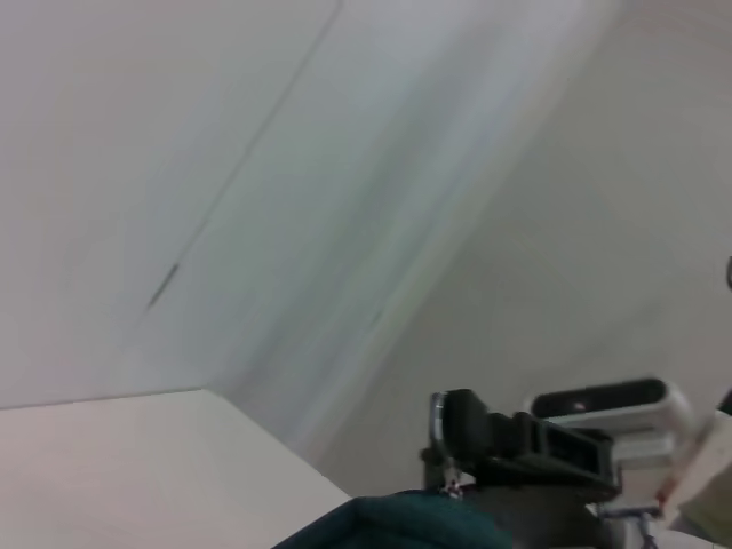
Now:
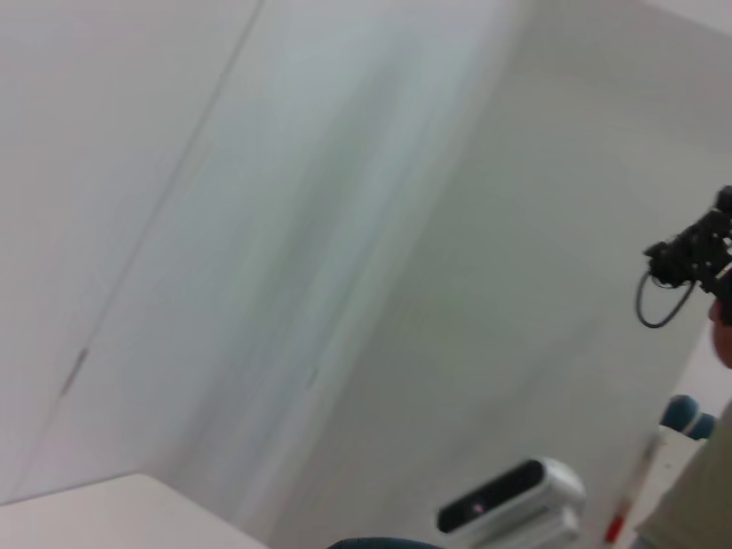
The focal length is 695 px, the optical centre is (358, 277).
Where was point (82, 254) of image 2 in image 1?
[183, 173]
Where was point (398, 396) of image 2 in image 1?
[454, 349]
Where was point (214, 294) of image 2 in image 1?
[294, 227]
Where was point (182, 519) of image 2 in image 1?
[245, 435]
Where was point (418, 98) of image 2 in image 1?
[513, 49]
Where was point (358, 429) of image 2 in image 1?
[411, 376]
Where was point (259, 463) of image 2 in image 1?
[314, 396]
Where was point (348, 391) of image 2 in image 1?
[405, 338]
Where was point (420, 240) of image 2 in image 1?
[494, 197]
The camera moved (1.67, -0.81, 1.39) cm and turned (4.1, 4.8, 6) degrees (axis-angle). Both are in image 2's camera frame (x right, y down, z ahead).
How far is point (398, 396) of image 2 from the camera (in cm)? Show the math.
Same point in image 1: (454, 349)
Lens distortion: small
Corrected for the turn = (454, 349) rotated by (-4.1, -4.8, -6) degrees = (406, 391)
Parallax in x = 406 - 398 = 8 px, too small to triangulate
Depth by eye: about 156.3 cm
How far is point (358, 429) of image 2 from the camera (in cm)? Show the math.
Same point in image 1: (411, 376)
Lens distortion: small
Corrected for the turn = (411, 376) rotated by (-4.1, -4.8, -6) degrees = (366, 424)
Parallax in x = 366 - 358 = 8 px, too small to triangulate
Depth by eye: about 155.9 cm
